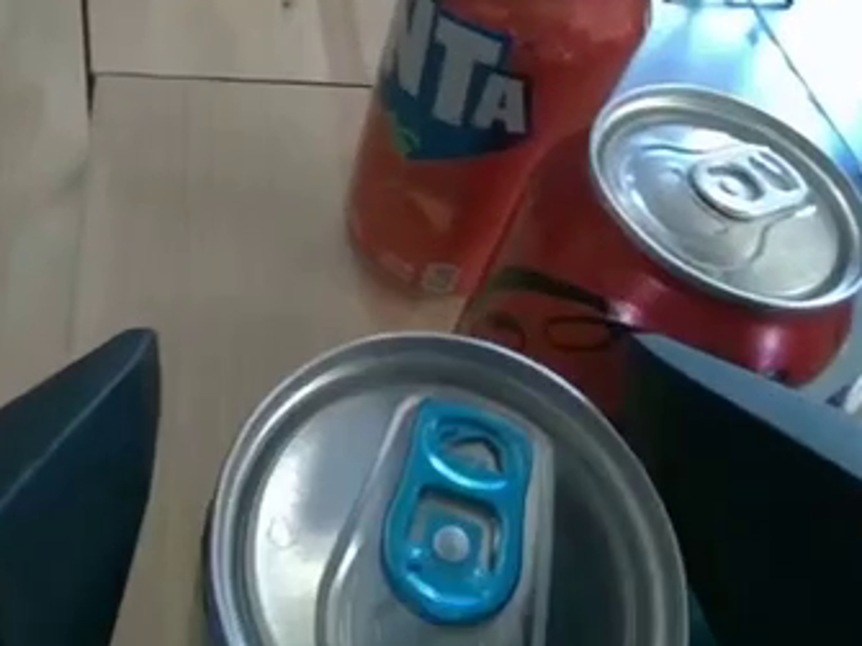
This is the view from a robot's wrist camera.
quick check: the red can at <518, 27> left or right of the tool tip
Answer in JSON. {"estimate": "right"}
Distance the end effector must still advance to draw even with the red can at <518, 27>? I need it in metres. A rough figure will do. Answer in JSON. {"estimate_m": 0.10}
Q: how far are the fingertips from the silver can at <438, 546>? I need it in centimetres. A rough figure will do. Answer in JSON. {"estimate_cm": 3}
